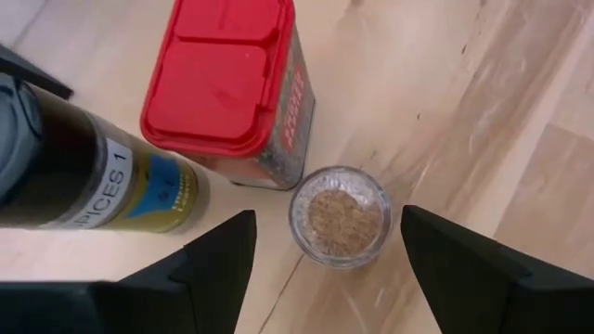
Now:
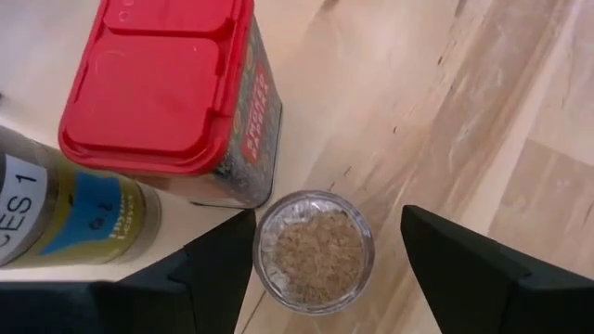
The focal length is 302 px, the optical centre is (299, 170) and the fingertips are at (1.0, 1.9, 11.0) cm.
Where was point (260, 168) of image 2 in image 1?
[294, 154]
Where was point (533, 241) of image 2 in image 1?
[548, 221]
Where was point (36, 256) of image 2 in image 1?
[124, 218]
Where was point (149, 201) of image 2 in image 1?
[200, 181]
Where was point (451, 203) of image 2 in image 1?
[472, 183]
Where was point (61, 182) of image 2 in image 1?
[140, 161]
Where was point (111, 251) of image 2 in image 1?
[173, 221]
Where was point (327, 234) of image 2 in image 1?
[352, 201]
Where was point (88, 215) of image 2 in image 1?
[158, 189]
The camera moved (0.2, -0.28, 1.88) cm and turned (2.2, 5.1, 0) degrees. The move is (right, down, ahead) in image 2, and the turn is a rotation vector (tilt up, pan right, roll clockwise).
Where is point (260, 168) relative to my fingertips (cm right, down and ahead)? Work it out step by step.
Same point in image 1: (294, 154)
Lens distortion: small
Corrected for the turn = (294, 154) rotated by (-2.2, -5.1, 0) degrees = (267, 166)
Disparity in x = 267 - 260 = 7 px, too small to triangulate
Depth by eye ≈ 12.3 cm
Right of the camera = (x - centre x) · depth / focal length = (260 - 299) · 12.3 / 302 = -1.6 cm
Down from the camera = (y - centre y) · depth / focal length = (168 - 170) · 12.3 / 302 = -0.1 cm
Offset = (right, down, depth) - fingertips = (-1.6, -0.1, 12.3) - (1.0, 1.9, 11.0) = (-2.6, -2.0, 1.3) cm
Is that point where the fingertips would close? no
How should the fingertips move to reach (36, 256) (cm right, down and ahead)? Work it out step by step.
Same point in image 1: (124, 218)
Lens distortion: small
Corrected for the turn = (124, 218) rotated by (-2.2, -5.1, 0) degrees = (85, 233)
Disparity in x = 85 - 36 = 49 px
Pixels from centre = 85 - 299 = -214 px
Depth = (focal length · move right - pixels from centre · move ahead) / disparity = (302 · 0.2 - (-214) · 1.88) / 49 = (60.4 - (-402.32)) / 49 = 462.72 / 49 = 9.4 cm
Right of the camera = (x - centre x) · depth / focal length = (36 - 299) · 9.4 / 302 = -8.2 cm
Down from the camera = (y - centre y) · depth / focal length = (256 - 170) · 9.4 / 302 = 2.7 cm
Offset = (right, down, depth) - fingertips = (-8.2, 2.7, 9.4) - (1.0, 1.9, 11.0) = (-9.2, 0.8, -1.6) cm
Is that point where the fingertips would close? no
